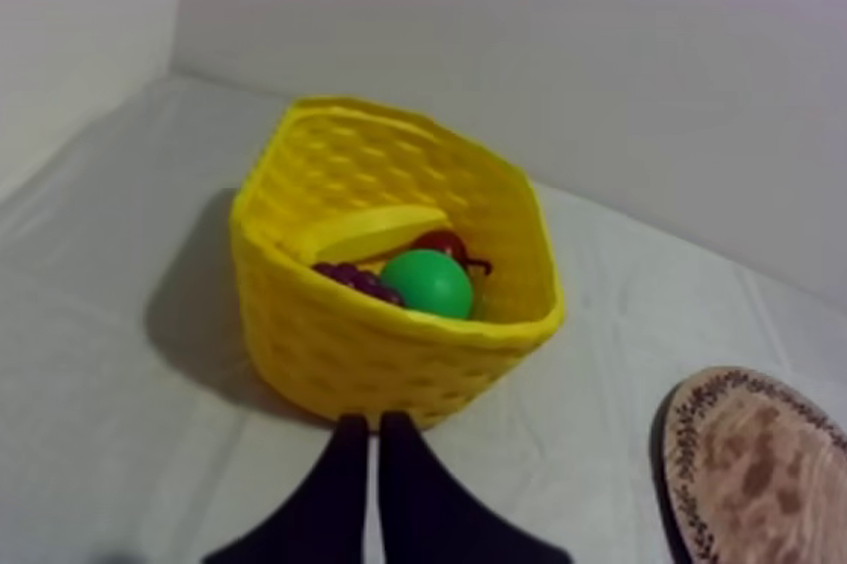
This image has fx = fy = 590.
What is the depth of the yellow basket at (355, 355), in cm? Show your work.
True size: about 15.8 cm
Opposite edges: (243, 189), (523, 355)
Size in pixels = sqrt((523 - 243)^2 + (355 - 189)^2) = 326 px
Depth = focal length * true size / size in pixels = 590 * 15.8 / 326 = 28.6 cm
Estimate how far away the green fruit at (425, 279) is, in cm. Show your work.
True size: about 5.8 cm
Opposite edges: (382, 270), (472, 290)
Size in pixels = sqrt((472 - 382)^2 + (290 - 270)^2) = 92 px
Depth = focal length * true size / size in pixels = 590 * 5.8 / 92 = 37.2 cm
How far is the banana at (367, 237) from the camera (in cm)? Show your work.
True size: about 3.9 cm
Opposite edges: (361, 209), (372, 257)
Size in pixels = sqrt((372 - 361)^2 + (257 - 209)^2) = 49 px
Depth = focal length * true size / size in pixels = 590 * 3.9 / 49 = 47.0 cm
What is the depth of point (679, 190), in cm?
58.5
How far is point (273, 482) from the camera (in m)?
0.275
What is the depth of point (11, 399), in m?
0.278
